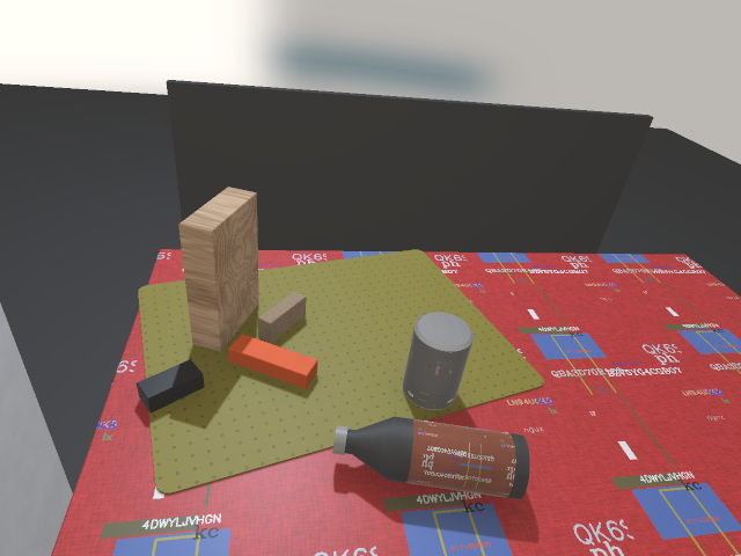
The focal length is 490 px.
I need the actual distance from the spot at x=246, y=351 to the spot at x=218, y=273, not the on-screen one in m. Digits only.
0.112
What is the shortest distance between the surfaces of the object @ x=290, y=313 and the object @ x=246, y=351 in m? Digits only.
0.023
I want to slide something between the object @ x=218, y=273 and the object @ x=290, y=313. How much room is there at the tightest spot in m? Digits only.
0.035
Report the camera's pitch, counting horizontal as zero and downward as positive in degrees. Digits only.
33
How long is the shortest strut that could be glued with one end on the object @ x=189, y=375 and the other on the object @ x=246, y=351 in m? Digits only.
0.048
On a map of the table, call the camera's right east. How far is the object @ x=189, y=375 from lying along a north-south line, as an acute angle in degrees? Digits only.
42
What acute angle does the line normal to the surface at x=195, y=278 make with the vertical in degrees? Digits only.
90
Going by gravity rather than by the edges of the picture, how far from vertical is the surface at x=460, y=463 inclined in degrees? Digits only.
41
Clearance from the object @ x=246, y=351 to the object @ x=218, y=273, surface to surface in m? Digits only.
0.020
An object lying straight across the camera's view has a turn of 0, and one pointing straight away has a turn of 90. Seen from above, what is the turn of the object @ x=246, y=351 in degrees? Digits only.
20
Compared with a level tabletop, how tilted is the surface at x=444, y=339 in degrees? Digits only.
1
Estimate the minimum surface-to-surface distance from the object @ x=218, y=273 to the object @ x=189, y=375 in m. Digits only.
0.049
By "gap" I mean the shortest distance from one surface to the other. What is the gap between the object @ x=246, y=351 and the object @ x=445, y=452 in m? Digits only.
0.096
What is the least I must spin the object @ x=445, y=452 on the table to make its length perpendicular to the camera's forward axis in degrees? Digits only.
5
